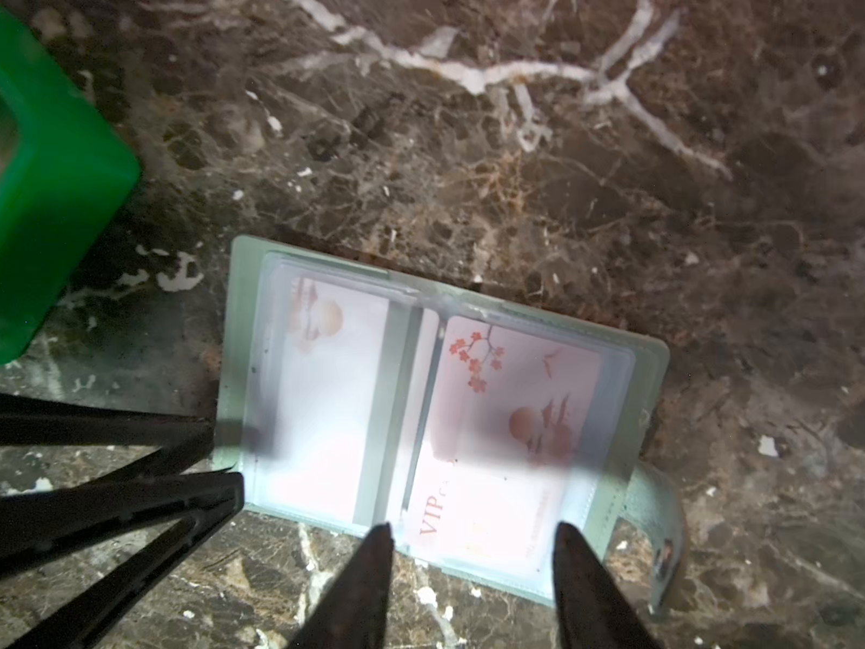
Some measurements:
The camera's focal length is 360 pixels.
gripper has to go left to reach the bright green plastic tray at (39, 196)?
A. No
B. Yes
B. Yes
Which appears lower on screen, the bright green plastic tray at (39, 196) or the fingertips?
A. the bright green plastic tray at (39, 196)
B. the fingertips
B. the fingertips
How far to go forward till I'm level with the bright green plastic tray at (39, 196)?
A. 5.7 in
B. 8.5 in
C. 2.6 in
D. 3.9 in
C. 2.6 in
